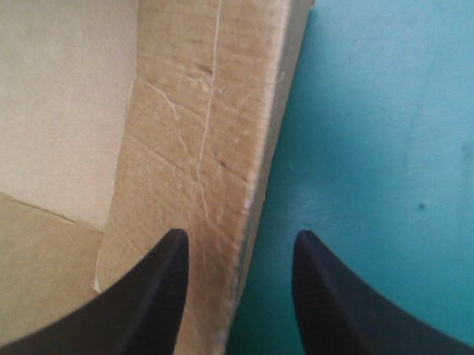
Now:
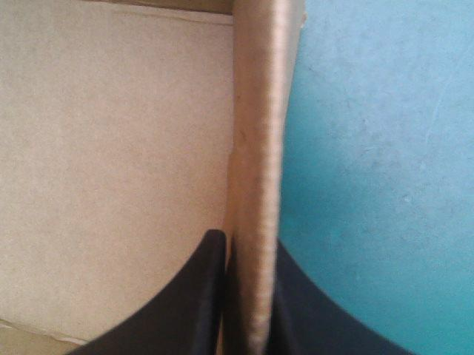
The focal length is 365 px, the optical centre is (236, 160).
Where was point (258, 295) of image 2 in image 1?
moved
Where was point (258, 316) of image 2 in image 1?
moved
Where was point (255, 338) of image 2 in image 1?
moved
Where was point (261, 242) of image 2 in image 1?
moved
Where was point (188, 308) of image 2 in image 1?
on the gripper
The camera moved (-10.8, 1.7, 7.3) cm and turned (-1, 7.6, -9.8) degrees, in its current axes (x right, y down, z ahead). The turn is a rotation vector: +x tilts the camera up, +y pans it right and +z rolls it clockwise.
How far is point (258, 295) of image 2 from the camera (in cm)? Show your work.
In image 1: it moved, so can't triangulate
Estimated depth: about 8.7 cm
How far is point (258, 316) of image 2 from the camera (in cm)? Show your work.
In image 1: it moved, so can't triangulate
Estimated depth: about 8.5 cm
